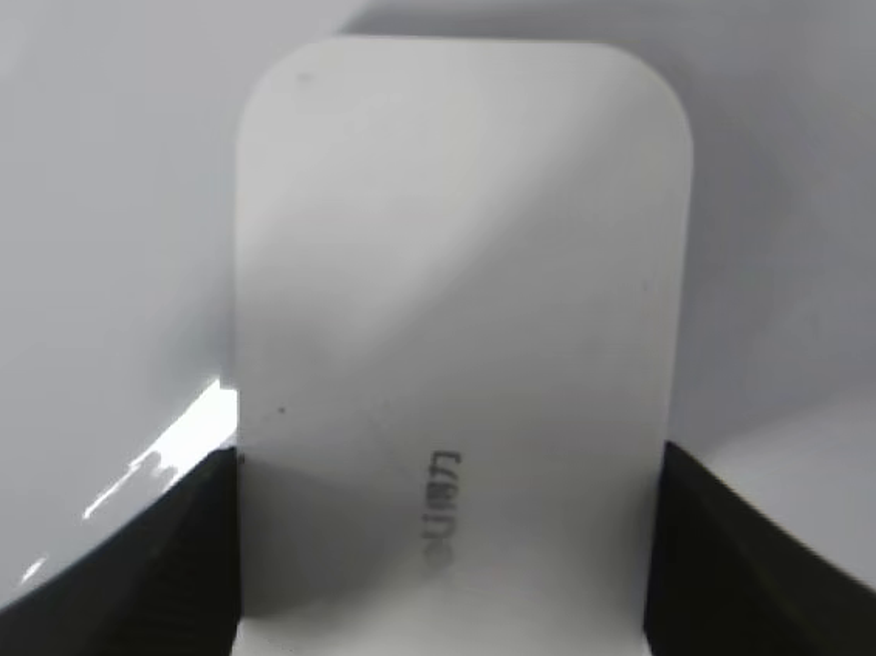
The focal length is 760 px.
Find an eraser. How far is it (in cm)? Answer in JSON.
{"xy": [458, 304], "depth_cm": 10.9}
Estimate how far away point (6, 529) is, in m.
0.163
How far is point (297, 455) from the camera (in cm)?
11.3
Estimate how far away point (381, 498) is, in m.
0.114
